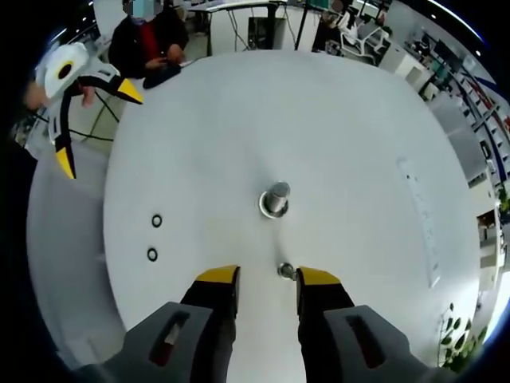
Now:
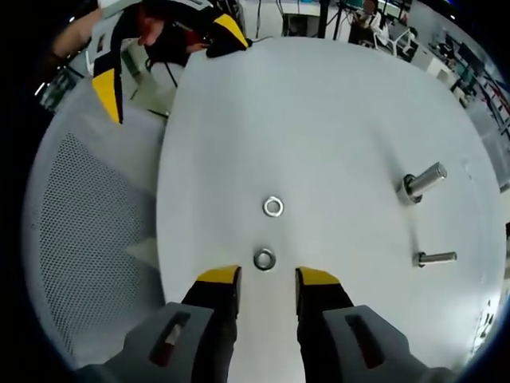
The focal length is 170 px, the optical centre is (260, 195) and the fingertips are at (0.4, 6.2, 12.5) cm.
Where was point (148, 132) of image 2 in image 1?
[94, 165]
